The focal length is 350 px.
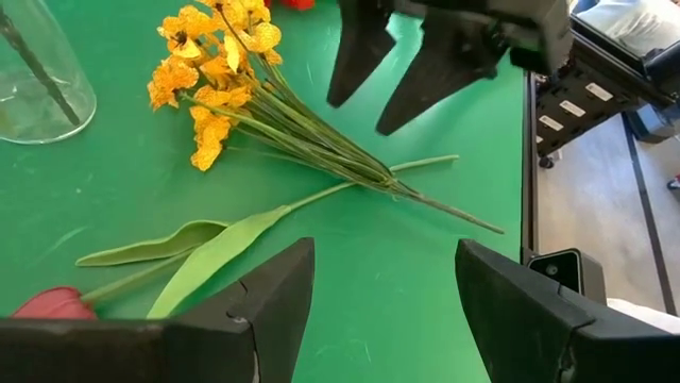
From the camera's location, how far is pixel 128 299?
188 mm

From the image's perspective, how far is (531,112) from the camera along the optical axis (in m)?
0.411

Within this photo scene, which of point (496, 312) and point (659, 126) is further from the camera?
point (659, 126)

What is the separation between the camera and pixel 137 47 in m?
0.260

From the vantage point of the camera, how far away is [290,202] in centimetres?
25.0

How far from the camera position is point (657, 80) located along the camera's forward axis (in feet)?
1.626

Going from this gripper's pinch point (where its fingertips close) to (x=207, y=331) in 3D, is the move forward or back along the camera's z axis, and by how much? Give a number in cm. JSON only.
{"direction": "back", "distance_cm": 5.8}

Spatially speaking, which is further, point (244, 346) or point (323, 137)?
point (323, 137)

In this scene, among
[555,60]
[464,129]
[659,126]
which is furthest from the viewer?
[659,126]

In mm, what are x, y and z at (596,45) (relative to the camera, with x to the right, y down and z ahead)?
(368, -217, 494)

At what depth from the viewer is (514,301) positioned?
0.224 feet

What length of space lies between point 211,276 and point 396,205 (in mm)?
146

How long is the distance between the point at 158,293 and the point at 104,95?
14.4 cm

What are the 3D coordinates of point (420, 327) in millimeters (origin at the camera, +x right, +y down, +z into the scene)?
(55, 94, 244)

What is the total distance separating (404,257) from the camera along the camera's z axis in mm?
261

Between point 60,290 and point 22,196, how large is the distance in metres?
0.069

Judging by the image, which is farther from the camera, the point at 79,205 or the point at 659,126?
the point at 659,126

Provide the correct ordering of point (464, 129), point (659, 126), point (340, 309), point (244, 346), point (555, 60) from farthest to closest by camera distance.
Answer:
point (659, 126), point (464, 129), point (340, 309), point (555, 60), point (244, 346)

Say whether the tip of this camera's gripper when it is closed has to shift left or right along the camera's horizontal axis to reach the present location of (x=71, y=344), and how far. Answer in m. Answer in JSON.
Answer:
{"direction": "left", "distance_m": 0.041}

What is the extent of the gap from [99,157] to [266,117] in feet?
0.357

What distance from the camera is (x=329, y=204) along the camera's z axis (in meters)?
0.256

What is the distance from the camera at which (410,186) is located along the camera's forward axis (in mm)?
288

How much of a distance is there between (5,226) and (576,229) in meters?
1.719

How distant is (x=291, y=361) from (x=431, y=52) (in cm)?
19.1

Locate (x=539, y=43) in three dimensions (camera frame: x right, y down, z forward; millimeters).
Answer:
(99, -77, 173)

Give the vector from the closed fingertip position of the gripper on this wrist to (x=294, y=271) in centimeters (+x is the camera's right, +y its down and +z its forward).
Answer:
(-2.2, 0.0, -2.3)

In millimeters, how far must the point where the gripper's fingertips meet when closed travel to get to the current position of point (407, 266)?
158
